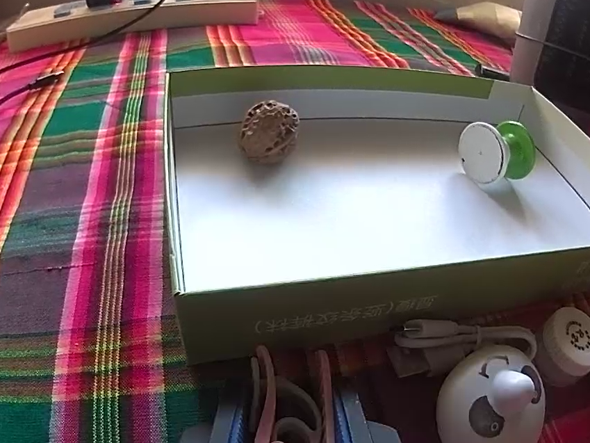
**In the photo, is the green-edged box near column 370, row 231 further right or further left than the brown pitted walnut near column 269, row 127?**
right

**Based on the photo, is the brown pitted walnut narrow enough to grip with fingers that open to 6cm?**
yep

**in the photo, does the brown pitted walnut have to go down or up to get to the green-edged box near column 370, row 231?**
down

